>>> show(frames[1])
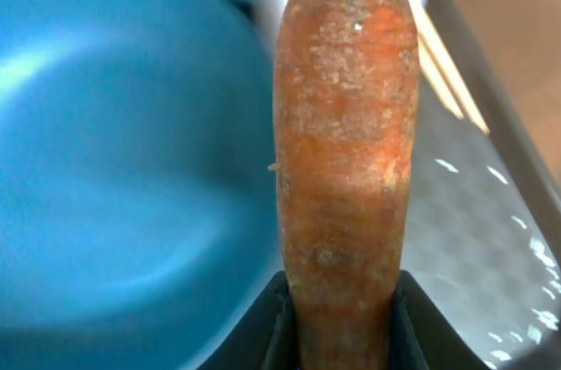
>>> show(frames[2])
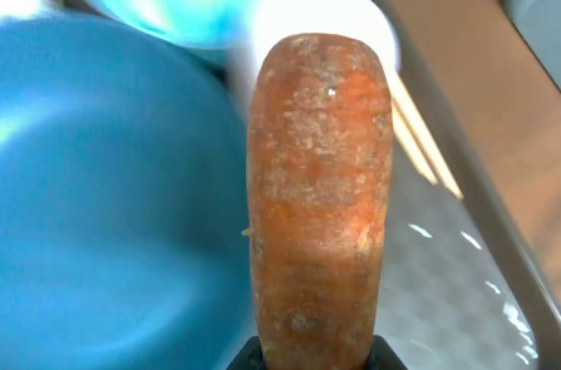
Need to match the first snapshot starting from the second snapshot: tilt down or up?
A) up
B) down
B)
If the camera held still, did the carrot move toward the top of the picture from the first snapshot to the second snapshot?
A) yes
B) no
B)
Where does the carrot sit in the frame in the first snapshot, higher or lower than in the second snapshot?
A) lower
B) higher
B)
